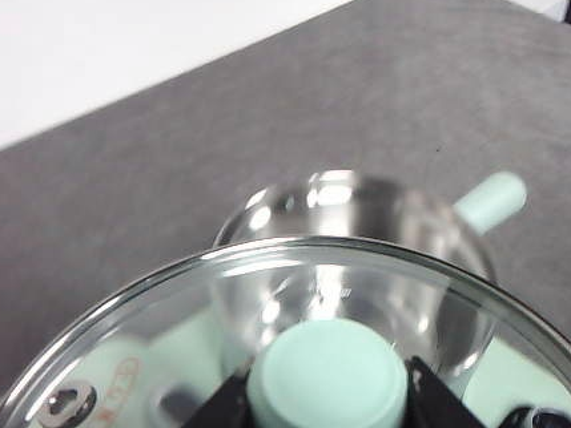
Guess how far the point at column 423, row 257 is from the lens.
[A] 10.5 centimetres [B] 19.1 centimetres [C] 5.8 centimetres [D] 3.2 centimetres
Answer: [B] 19.1 centimetres
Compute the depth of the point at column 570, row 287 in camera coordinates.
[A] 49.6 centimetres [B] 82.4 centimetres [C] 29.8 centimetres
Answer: [A] 49.6 centimetres
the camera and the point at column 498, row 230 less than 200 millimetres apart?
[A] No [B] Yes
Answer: [A] No
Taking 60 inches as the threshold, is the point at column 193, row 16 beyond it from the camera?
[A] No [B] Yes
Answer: [A] No
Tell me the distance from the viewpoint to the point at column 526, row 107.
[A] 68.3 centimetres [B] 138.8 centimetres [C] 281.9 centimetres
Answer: [A] 68.3 centimetres
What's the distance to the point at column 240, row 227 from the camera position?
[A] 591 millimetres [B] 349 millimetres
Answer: [B] 349 millimetres
